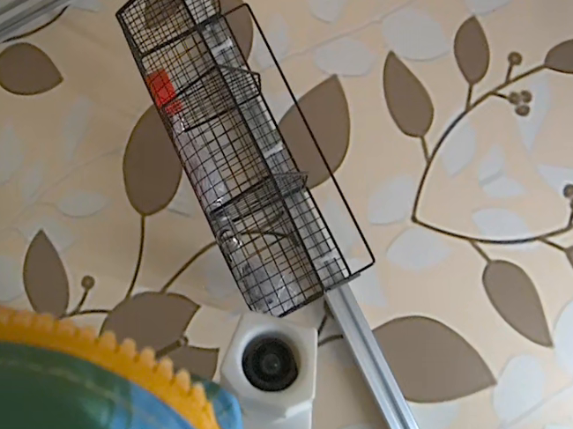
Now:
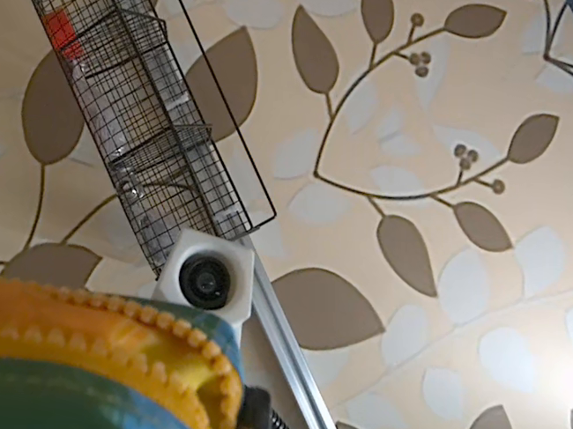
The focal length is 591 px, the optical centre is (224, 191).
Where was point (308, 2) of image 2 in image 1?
[399, 47]
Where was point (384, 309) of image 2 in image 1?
[495, 360]
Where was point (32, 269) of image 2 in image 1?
[132, 317]
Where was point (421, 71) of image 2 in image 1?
[522, 110]
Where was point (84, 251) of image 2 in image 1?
[183, 299]
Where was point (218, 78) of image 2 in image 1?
[311, 127]
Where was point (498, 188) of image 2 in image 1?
out of view
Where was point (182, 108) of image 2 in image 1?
[277, 157]
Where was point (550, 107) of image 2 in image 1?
out of view
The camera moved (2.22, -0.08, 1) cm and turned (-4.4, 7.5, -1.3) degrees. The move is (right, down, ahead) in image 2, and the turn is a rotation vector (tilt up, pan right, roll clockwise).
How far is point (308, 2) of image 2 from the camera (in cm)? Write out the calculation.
In image 1: (399, 47)
Lens distortion: small, but non-square pixels can throw off triangulation
Depth ≈ 76.9 cm
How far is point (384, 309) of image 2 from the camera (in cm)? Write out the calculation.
In image 1: (495, 360)
Lens distortion: small, but non-square pixels can throw off triangulation
Depth ≈ 73.7 cm
